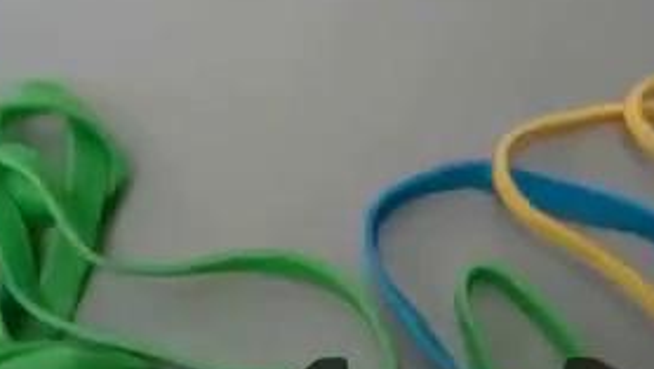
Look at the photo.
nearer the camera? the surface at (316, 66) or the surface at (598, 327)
The surface at (598, 327).
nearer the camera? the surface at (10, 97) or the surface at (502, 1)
The surface at (10, 97).
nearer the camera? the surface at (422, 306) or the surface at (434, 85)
The surface at (422, 306).
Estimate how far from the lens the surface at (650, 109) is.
5.8 inches.
